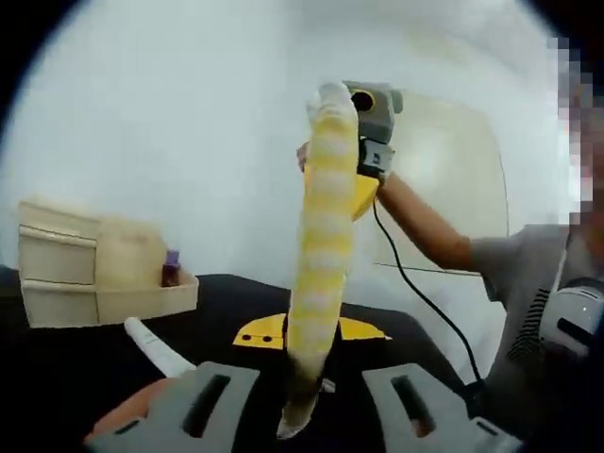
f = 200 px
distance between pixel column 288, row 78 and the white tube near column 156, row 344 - 1.134 metres
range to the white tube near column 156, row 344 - 0.152 metres
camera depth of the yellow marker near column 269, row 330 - 0.086 metres
